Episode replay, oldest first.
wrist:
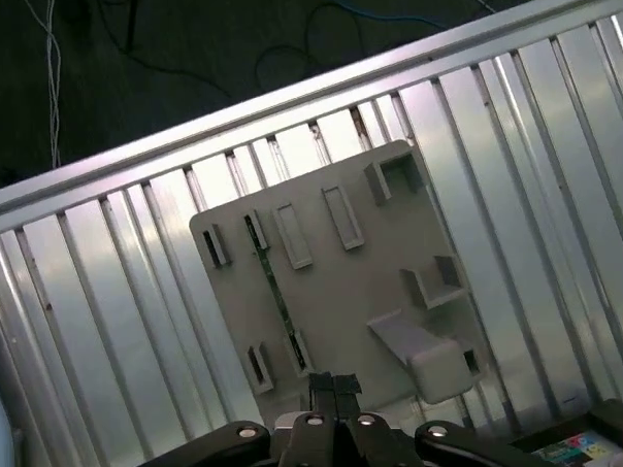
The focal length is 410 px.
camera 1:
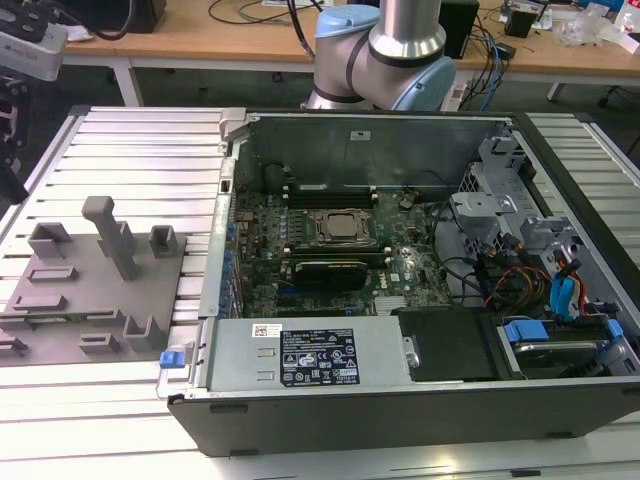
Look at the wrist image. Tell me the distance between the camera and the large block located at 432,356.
approx. 22.0 cm
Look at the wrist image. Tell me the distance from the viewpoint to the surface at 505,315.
approx. 36.6 cm
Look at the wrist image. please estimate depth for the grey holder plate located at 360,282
approx. 35.4 cm
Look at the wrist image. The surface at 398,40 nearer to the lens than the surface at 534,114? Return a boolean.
false
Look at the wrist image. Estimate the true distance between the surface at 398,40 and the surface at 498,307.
approx. 105.6 cm
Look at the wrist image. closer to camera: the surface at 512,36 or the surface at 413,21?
the surface at 512,36
